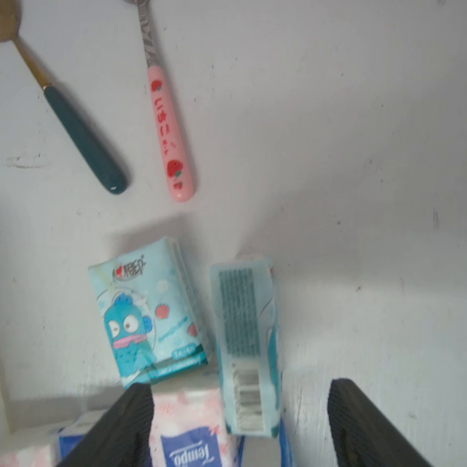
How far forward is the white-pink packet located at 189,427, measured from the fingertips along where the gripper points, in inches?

0.8 in

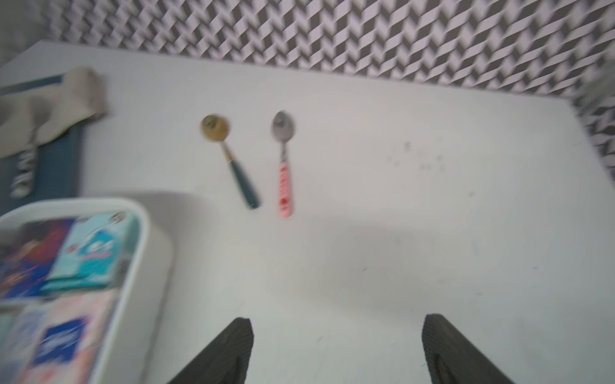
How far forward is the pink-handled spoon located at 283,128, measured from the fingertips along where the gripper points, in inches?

11.6 in

